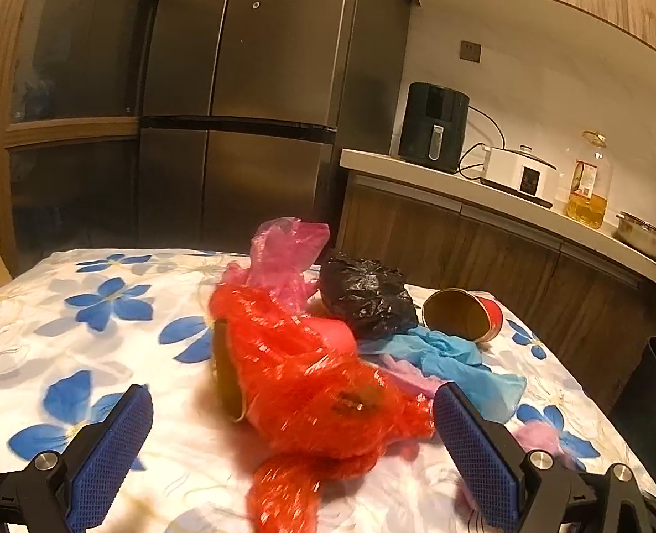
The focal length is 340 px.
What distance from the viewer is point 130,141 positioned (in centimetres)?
106.2

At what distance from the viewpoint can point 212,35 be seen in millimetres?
792

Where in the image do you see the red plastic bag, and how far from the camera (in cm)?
(311, 398), 14.1 cm

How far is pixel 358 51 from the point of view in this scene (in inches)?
31.43

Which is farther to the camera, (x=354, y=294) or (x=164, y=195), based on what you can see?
(x=164, y=195)

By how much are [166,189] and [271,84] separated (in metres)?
0.494

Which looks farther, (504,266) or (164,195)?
(164,195)

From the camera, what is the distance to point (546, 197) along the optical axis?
0.944 metres

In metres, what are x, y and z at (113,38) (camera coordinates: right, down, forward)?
(-0.726, -0.847, 0.839)

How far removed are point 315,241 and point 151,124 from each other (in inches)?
39.04

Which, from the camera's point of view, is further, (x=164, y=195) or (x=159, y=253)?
(x=164, y=195)

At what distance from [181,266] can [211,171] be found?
0.608 metres

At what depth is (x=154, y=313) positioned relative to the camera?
0.279 m

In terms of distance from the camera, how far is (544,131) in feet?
3.617

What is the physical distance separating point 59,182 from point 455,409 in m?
1.219

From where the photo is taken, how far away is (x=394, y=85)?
1.202 metres

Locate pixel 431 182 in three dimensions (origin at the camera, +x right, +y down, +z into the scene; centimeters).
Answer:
(26.5, -21.5, 82.8)

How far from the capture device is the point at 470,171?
3.945 ft
